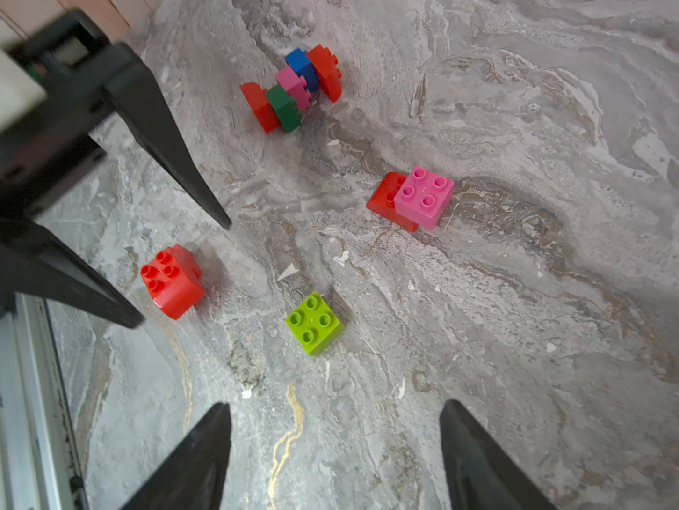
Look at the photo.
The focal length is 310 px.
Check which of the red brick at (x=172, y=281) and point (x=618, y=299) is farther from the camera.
red brick at (x=172, y=281)

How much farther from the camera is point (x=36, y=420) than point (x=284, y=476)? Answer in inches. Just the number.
2.5

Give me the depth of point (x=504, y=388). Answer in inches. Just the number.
8.2

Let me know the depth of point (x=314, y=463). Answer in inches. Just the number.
8.7

